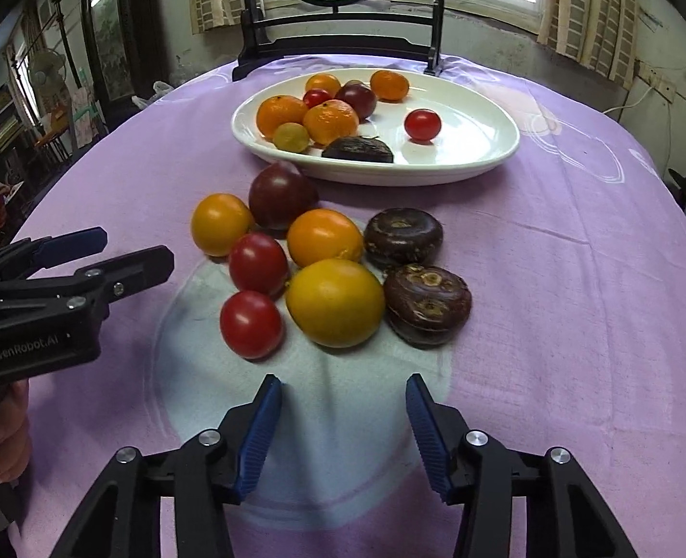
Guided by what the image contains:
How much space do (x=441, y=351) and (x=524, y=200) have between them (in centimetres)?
15.0

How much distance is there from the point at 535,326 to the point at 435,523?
0.11m

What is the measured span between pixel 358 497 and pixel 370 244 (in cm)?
11.7

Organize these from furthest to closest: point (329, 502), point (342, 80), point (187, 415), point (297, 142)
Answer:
point (342, 80) > point (297, 142) > point (187, 415) > point (329, 502)

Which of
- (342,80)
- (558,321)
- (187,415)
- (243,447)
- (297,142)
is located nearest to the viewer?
(243,447)

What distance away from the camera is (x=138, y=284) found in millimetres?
104

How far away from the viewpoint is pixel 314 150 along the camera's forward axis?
0.729 feet

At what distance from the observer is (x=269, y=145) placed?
0.23 m

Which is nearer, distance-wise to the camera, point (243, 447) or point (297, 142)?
point (243, 447)

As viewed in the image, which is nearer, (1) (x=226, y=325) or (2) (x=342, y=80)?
(1) (x=226, y=325)

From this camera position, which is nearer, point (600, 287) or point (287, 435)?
point (287, 435)

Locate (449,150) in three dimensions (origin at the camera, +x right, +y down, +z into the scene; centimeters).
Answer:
(8.8, -10.9, 22.2)

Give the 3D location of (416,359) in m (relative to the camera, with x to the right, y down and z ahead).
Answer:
(0.033, 0.036, 0.129)

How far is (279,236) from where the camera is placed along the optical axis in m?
0.17

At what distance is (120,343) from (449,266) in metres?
0.20

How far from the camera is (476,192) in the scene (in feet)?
0.65

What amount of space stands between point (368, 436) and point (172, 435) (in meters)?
0.09

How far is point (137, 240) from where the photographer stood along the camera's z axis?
18.6 centimetres

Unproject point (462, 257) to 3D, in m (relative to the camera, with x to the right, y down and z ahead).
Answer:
(0.069, -0.013, 0.162)

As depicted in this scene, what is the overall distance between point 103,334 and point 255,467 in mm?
144

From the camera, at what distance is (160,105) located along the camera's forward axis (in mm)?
367

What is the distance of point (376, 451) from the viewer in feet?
0.34

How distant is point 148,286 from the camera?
4.56 inches
